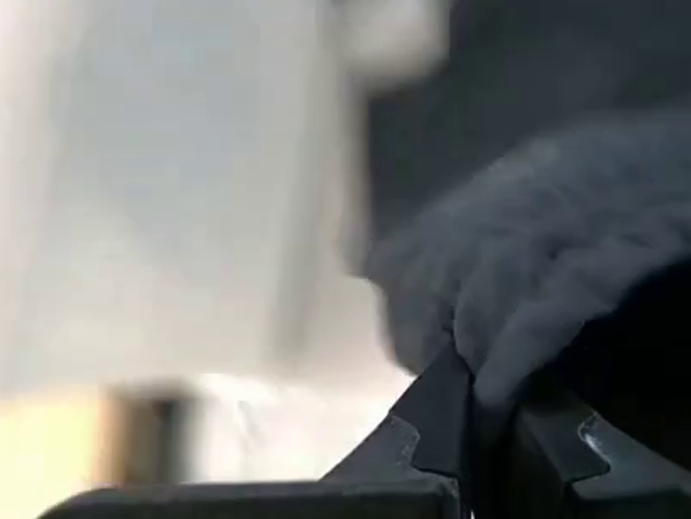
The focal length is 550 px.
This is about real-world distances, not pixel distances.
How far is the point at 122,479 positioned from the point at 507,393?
0.508m

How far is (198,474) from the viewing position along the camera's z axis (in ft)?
1.557

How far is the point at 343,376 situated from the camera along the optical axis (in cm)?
39.2

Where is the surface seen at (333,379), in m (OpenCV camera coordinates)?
(-0.007, 0.086, 0.397)

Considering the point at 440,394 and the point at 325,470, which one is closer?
the point at 440,394

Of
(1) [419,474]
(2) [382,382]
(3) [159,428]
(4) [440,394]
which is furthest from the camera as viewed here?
(3) [159,428]

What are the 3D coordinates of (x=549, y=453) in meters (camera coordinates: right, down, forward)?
(0.024, 0.023, 0.060)

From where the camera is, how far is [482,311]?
101 mm

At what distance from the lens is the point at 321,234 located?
0.435 m

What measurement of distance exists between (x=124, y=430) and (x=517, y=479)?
19.99 inches

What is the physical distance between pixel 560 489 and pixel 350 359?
33.8 cm

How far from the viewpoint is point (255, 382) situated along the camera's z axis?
1.474 feet

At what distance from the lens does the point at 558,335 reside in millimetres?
89

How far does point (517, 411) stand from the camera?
0.241 ft

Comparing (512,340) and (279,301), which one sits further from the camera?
(279,301)

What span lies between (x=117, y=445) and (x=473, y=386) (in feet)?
1.647

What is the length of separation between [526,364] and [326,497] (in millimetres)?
59

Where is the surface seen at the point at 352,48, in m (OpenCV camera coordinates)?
(0.007, -0.171, 0.453)

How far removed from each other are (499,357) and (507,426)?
0.57 inches

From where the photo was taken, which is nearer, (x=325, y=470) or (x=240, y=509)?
(x=240, y=509)

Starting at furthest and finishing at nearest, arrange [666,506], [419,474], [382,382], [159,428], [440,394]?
1. [159,428]
2. [382,382]
3. [440,394]
4. [419,474]
5. [666,506]

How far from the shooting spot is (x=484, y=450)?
0.085 metres

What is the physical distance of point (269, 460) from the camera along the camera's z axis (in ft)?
1.385
